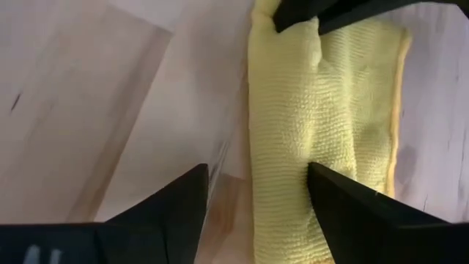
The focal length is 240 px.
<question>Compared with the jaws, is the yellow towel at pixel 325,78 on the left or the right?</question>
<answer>Hmm, right.</answer>
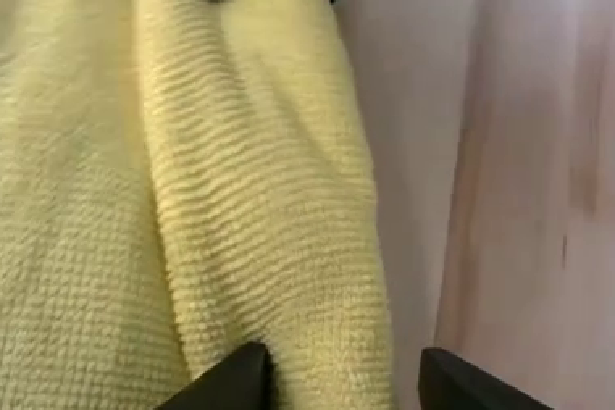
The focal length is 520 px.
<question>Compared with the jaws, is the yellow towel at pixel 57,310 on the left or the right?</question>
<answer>Hmm, left.</answer>
